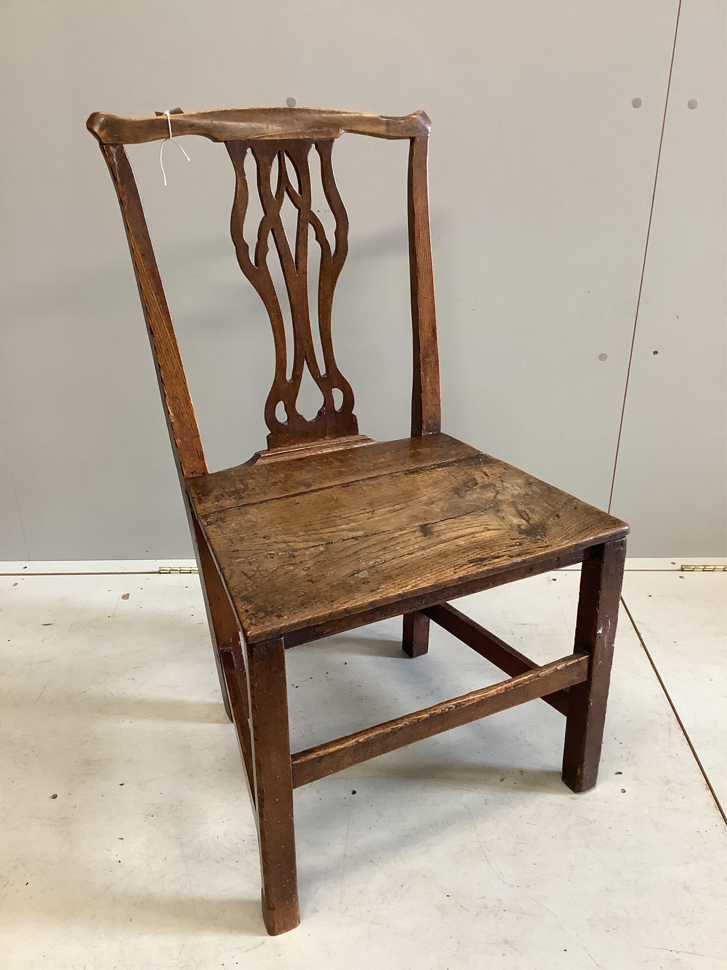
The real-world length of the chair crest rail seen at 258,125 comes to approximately 470 millimeters.
